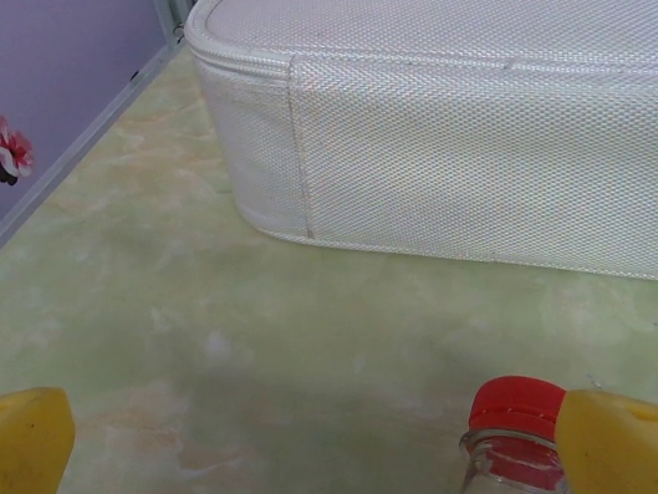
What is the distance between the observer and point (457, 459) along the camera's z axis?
6.25 inches

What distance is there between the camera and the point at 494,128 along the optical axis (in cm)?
15.7

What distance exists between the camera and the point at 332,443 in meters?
0.164

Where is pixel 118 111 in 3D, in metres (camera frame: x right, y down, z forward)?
(-0.167, -0.108, 0.377)

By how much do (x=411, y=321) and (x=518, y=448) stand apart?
0.212 ft

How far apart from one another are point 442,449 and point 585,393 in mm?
82

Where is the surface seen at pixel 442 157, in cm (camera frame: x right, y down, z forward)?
(3.9, -3.1, 16.9)

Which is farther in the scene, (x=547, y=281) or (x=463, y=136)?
(x=547, y=281)

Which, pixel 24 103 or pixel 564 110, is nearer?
pixel 564 110

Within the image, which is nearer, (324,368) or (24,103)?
(324,368)

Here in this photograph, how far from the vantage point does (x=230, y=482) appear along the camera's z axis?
15.8 centimetres

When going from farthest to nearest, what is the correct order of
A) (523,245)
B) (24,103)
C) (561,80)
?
(24,103), (523,245), (561,80)

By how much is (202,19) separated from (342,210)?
9.1cm

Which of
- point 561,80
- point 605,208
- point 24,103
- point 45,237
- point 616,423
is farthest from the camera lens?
point 24,103

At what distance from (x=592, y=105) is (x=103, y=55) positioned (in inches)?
14.25

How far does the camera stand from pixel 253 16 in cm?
17.6

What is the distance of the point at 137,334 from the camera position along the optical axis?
19.7 centimetres

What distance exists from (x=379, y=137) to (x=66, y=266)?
0.520 feet

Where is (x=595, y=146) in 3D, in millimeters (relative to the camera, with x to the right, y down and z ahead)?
(83, -32, 155)

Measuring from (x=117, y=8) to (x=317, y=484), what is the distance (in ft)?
1.277

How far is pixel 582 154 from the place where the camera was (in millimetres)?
158

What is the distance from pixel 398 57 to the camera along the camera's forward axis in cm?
15.4

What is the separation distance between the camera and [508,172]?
16.8 cm
